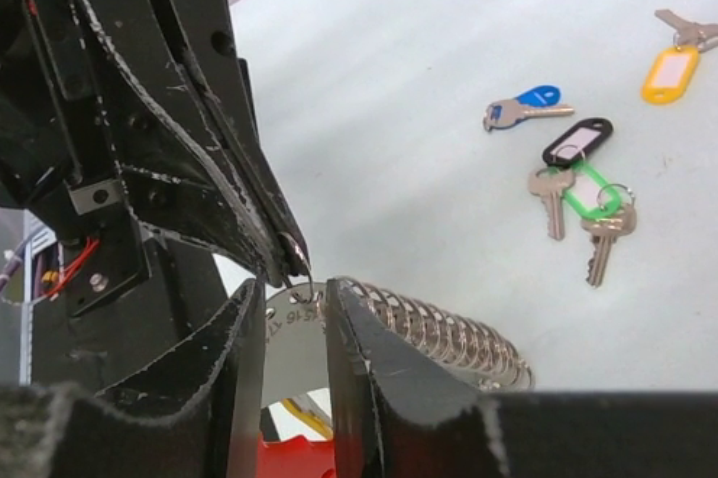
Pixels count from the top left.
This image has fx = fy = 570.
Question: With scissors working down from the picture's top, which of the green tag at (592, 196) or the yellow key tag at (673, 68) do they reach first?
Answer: the yellow key tag

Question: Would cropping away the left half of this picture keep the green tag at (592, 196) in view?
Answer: yes

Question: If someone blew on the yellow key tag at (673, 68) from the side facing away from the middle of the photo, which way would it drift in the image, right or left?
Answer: left

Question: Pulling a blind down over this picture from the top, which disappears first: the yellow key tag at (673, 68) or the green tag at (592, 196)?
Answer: the yellow key tag

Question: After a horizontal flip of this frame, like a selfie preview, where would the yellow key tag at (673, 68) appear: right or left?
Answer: left

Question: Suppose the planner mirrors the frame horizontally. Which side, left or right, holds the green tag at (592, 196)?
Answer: left

